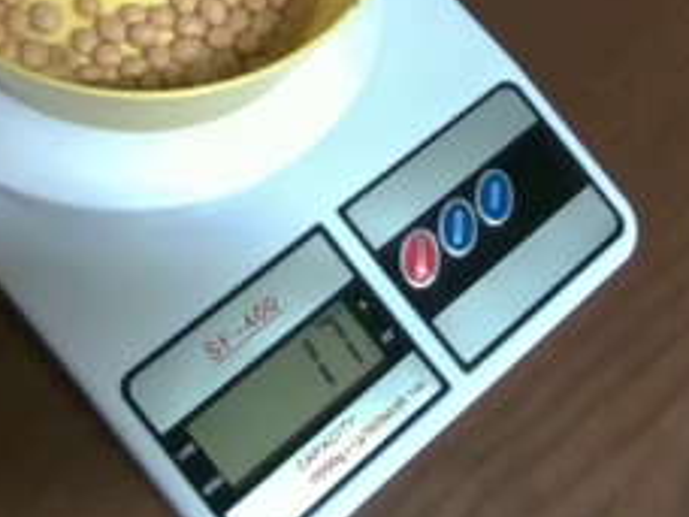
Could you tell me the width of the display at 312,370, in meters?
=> 0.019 meters.
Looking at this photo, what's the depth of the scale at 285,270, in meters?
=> 0.255 meters.
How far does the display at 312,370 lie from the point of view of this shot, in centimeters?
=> 25.1 centimeters.
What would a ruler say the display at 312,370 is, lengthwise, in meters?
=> 0.051 meters.
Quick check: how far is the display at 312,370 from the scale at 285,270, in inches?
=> 1.0 inches.
